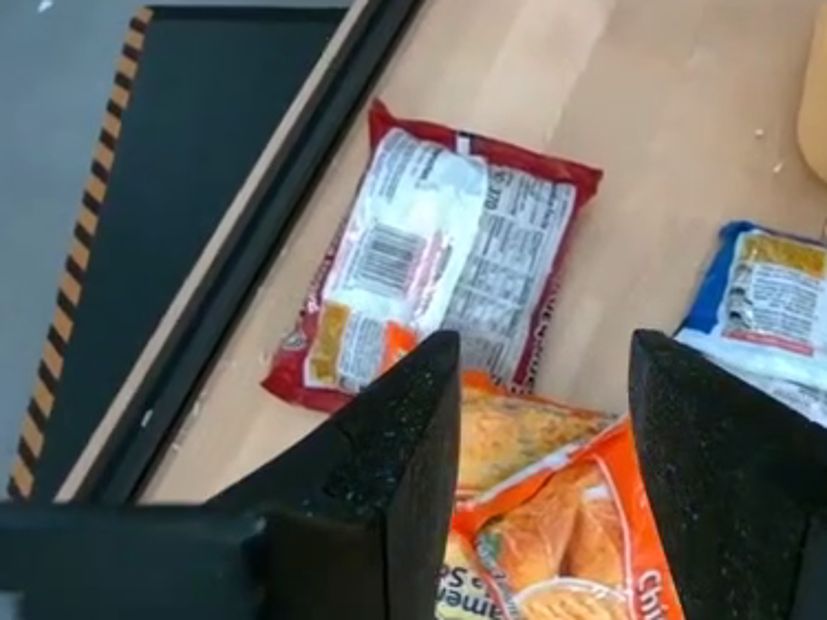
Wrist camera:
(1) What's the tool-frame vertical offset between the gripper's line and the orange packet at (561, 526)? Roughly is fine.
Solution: Down: 13 centimetres.
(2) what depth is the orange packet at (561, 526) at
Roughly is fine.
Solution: About 25 centimetres.
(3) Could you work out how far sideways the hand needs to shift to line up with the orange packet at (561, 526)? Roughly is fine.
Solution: Right: 2 centimetres.
